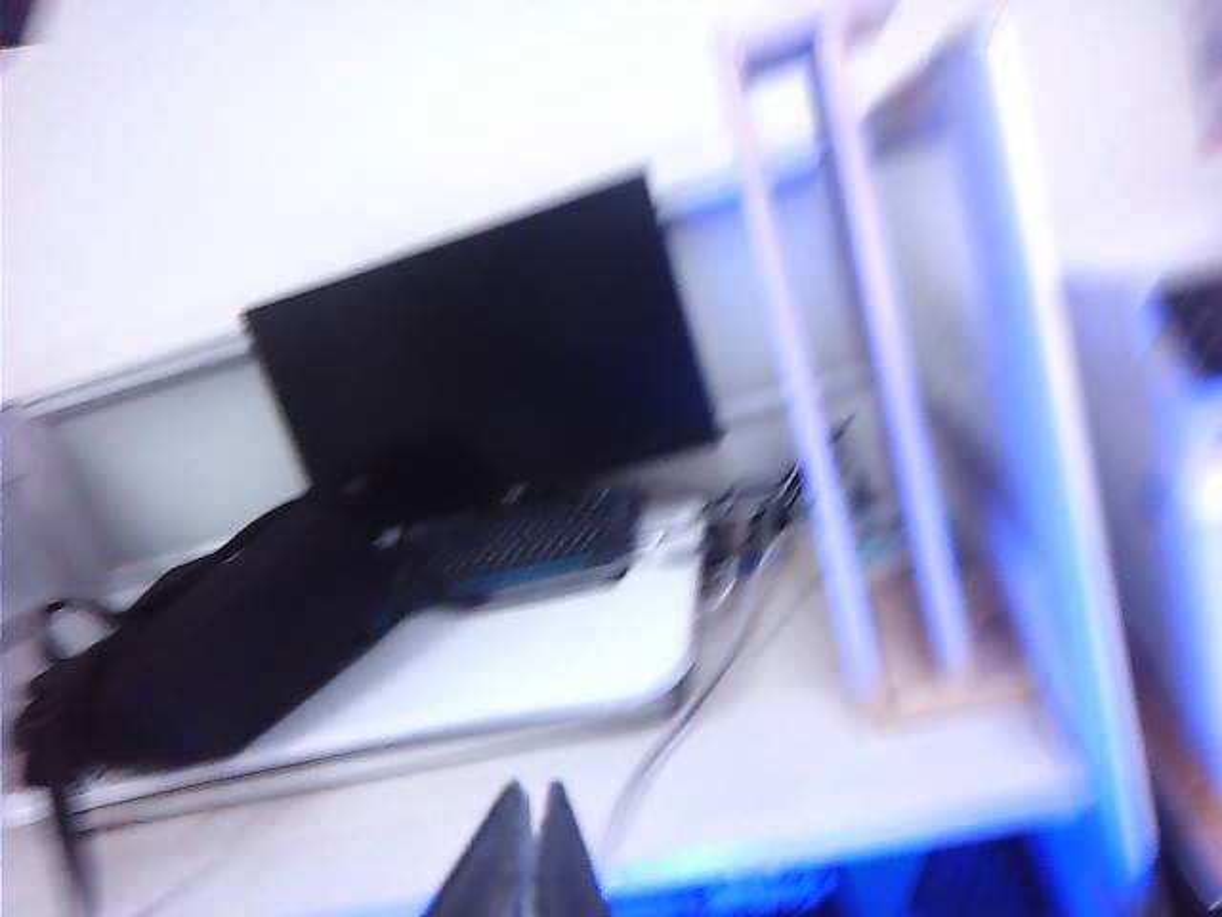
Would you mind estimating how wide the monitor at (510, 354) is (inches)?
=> about 11.8 inches
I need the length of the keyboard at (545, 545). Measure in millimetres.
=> about 258 millimetres
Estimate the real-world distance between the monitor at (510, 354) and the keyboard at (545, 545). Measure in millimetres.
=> about 232 millimetres
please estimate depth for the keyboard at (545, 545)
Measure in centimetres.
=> about 103.2 centimetres
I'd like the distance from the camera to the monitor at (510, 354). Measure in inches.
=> about 40.9 inches
